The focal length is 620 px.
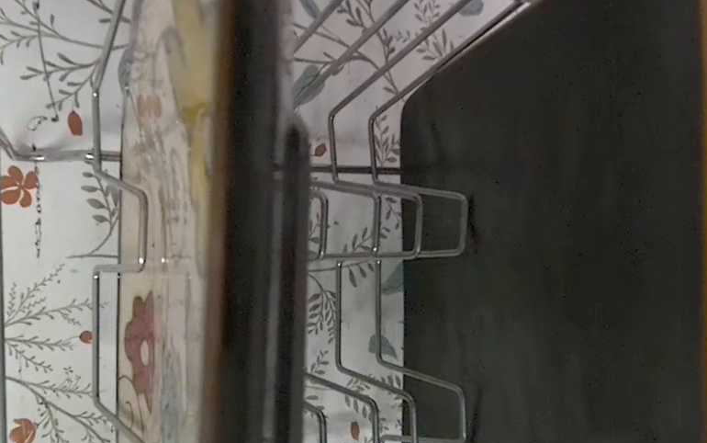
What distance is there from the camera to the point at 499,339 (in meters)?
0.25

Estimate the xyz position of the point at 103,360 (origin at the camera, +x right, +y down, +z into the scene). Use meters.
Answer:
(-0.117, 0.061, 0.269)

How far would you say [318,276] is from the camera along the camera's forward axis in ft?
1.12

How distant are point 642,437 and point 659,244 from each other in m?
0.05

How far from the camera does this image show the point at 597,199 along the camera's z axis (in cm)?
18.7

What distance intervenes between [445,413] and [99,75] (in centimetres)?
21.7

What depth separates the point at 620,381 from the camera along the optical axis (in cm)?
17.4

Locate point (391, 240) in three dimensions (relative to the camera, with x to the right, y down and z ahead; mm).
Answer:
(19, 12, 372)

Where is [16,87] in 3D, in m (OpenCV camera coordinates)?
(-0.146, -0.054, 0.253)

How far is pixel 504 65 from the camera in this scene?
0.24 metres

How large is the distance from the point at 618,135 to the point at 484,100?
89mm

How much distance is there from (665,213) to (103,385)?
22.9 cm

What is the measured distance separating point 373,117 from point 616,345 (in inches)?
8.28

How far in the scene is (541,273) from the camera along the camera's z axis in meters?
0.22

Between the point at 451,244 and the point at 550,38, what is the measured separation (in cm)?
10.7

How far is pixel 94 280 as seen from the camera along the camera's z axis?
9.56 inches

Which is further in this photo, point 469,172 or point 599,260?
point 469,172

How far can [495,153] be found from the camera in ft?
0.83

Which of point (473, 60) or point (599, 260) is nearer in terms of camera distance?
point (599, 260)

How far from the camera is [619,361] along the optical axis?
0.17 metres
